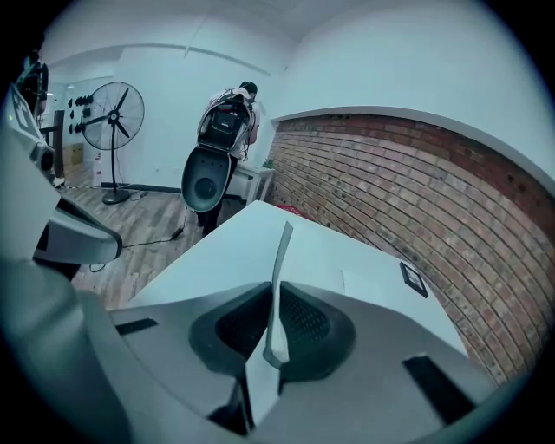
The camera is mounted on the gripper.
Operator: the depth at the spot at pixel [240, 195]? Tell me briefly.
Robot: The depth of the spot at pixel [240, 195] is 215 centimetres.
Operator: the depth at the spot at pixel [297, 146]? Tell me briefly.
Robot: The depth of the spot at pixel [297, 146] is 132 centimetres.
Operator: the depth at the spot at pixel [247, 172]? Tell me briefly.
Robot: The depth of the spot at pixel [247, 172] is 119 centimetres.
